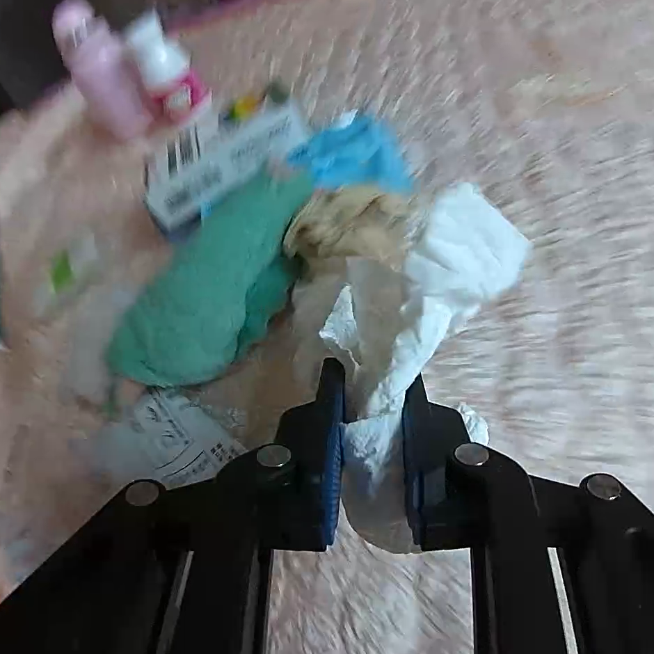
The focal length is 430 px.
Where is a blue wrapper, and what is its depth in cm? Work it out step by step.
Location: (353, 153)
Edge pixels: (299, 148), (401, 152)
Size in pixels = √((401 - 299)² + (152 - 148)²) = 102 px
Physical size ≈ 5.7 cm
Depth = focal length × physical size / size in pixels = 430 × 5.7 / 102 = 24.0 cm
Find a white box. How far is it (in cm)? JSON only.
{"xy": [223, 161], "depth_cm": 22.8}
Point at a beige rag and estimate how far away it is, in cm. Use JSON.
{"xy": [351, 222], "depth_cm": 17.7}
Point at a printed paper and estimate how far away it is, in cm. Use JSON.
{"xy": [174, 431], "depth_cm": 15.8}
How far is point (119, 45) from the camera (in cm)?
34.3
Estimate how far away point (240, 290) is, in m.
0.17
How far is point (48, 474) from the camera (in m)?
0.19
